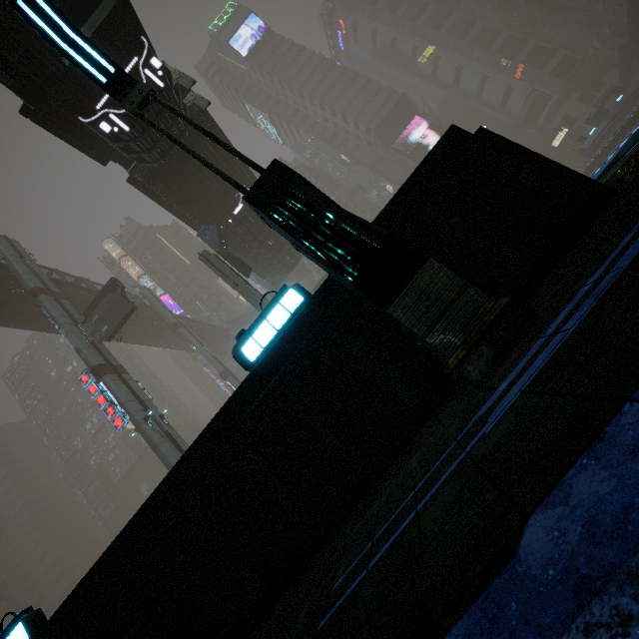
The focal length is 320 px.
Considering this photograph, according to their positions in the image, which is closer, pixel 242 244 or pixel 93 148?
pixel 93 148

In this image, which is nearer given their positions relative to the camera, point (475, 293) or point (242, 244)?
point (475, 293)

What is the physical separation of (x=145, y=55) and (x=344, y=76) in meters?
66.5

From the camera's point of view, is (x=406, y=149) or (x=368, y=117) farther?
(x=406, y=149)

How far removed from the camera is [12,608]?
223 ft

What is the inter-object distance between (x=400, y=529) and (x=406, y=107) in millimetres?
74209

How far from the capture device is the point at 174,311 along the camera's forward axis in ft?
224

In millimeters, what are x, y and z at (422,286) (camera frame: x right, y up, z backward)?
(941, 304, -2908)

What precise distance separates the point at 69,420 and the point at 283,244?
250ft

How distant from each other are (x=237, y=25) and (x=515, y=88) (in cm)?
6103

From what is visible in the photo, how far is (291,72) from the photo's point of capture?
67500mm

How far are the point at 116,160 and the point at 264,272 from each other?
17.1 m

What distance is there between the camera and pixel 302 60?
2650 inches

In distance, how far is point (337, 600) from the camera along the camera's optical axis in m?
1.77

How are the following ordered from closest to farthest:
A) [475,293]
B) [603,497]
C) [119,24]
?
[603,497], [475,293], [119,24]

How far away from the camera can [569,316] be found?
5.98ft

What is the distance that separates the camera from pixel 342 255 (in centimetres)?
360

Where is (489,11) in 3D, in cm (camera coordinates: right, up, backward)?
(3920, 7092, -7356)

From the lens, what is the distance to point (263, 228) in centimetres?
2520

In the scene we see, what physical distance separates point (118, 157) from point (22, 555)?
9793cm

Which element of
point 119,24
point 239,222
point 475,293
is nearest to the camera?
point 475,293

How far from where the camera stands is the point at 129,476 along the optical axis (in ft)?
217

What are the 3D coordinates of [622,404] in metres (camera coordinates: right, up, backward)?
(0.82, -0.23, -0.86)
